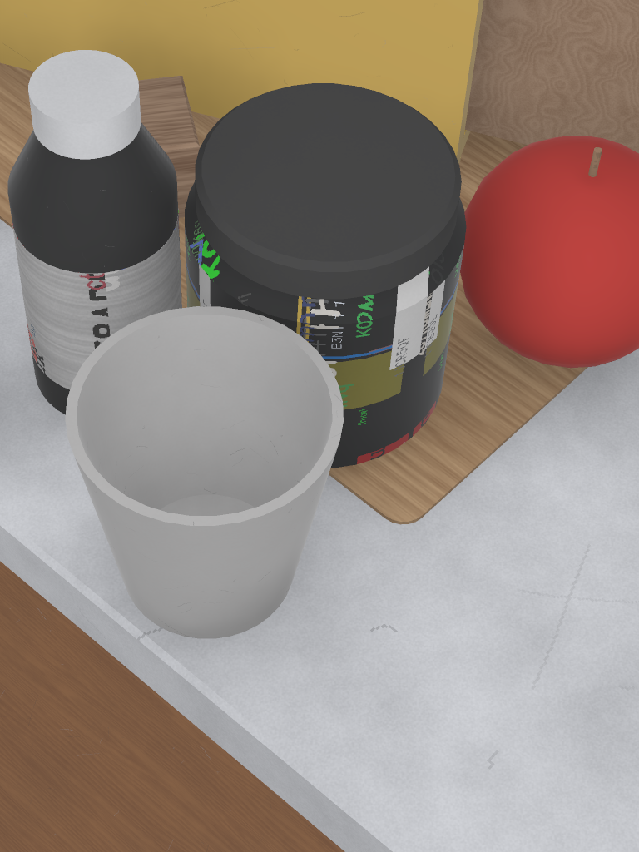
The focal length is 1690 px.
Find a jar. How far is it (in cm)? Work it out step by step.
Pixel: (337, 244)
Edge pixels: (185, 252), (456, 294)
Apparent size = sqrt((456 - 185)^2 + (294 - 252)^2) = 274 px
Actual size: about 8.1 cm
Depth = focal length * actual size / apparent size = 1690 * 8.1 / 274 = 50.0 cm
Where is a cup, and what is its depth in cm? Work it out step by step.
Pixel: (205, 452)
Edge pixels: (163, 312), (279, 606)
Apparent size = sqrt((279 - 163)^2 + (606 - 312)^2) = 316 px
Actual size: about 9.5 cm
Depth = focal length * actual size / apparent size = 1690 * 9.5 / 316 = 50.8 cm
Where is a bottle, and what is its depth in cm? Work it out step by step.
Pixel: (90, 215)
Edge pixels: (15, 240), (178, 217)
Apparent size = sqrt((178 - 15)^2 + (240 - 217)^2) = 165 px
Actual size: about 4.8 cm
Depth = focal length * actual size / apparent size = 1690 * 4.8 / 165 = 49.2 cm
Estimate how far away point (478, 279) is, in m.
0.532
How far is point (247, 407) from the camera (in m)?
0.495
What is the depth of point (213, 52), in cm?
60.6
